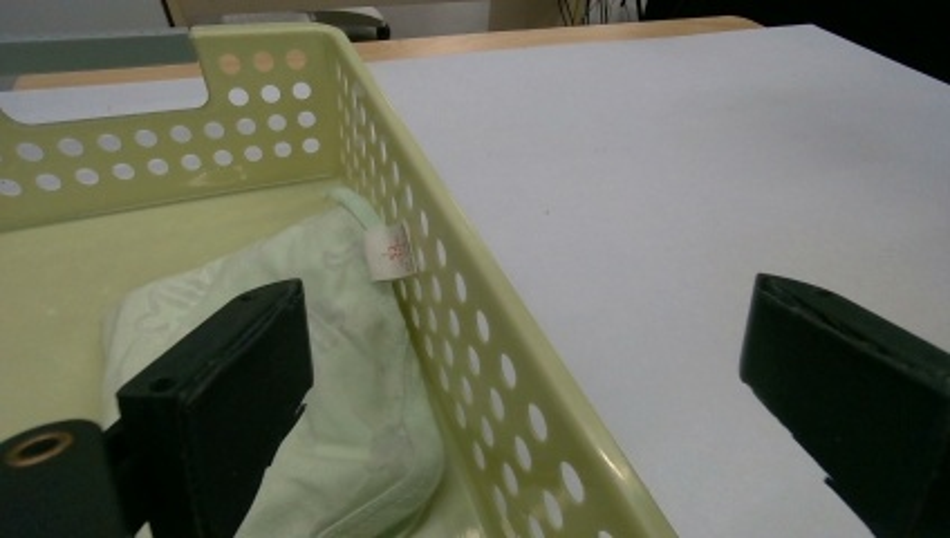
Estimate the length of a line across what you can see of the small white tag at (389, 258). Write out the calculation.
Real span ≈ 2.0 cm
Edge pixels: (382, 228), (395, 278)
Span in pixels = sqrt((395 - 382)^2 + (278 - 228)^2) = 52 px
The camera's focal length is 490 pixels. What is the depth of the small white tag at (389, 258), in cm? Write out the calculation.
Distance = focal length * real span / span in pixels = 490 * 2.0 / 52 = 18.8 cm
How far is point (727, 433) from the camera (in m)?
0.191
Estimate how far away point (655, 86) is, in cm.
41.5
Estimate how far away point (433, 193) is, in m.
0.148
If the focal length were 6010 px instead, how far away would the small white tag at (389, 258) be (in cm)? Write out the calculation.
Distance = focal length * real span / span in pixels = 6010 * 2.0 / 52 = 231.2 cm
